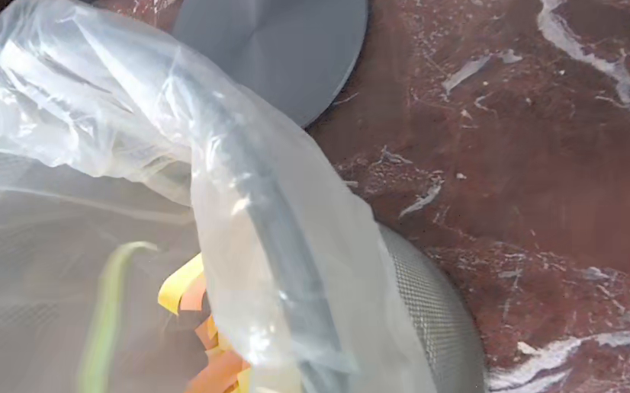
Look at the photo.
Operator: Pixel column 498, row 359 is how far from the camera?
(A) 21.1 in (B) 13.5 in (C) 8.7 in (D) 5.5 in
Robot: (B) 13.5 in
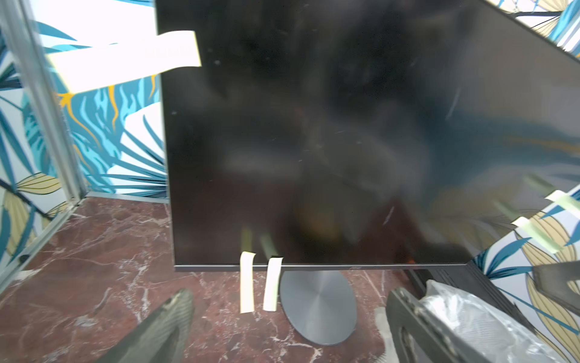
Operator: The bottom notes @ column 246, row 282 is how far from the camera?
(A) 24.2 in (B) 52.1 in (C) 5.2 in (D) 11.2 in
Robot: (D) 11.2 in
